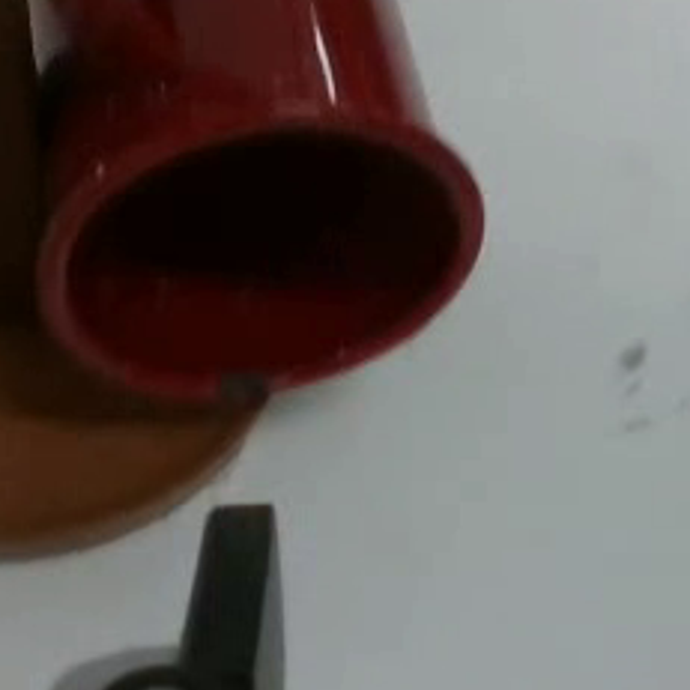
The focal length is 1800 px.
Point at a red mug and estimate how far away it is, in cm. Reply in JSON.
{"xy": [261, 216], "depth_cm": 45.2}
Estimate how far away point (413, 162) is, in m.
0.380
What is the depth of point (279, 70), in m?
0.361
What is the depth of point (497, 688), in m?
0.437
